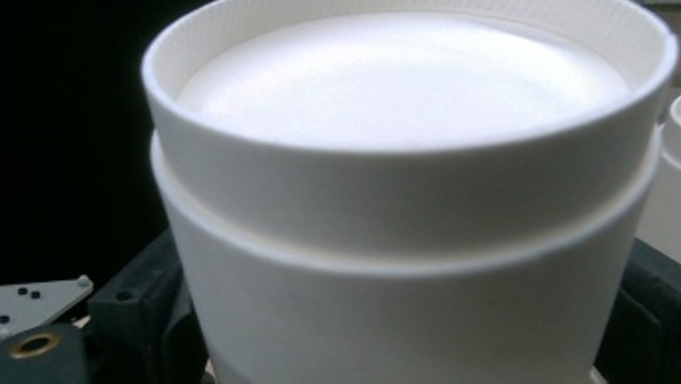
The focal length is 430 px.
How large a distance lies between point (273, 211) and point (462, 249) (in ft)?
0.06

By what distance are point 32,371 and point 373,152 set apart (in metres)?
0.05

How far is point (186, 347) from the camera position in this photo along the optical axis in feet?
0.23

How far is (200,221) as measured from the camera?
49mm

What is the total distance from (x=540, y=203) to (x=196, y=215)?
3.7cm

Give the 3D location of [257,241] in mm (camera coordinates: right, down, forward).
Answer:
(-9, 5, 46)

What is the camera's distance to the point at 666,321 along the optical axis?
63 mm

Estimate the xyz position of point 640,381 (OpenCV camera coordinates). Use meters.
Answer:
(0.049, 0.031, 0.069)

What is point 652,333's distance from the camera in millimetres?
64

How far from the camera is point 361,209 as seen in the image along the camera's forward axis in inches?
1.59

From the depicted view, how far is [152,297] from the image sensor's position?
0.07 metres

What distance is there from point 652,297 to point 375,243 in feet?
0.17

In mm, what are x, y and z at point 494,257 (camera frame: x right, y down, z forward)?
(15, 7, 43)

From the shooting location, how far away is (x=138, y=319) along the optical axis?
0.204ft

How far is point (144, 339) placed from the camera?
63mm

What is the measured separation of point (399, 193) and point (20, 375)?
5.4 centimetres

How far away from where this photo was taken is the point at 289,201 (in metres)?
0.04
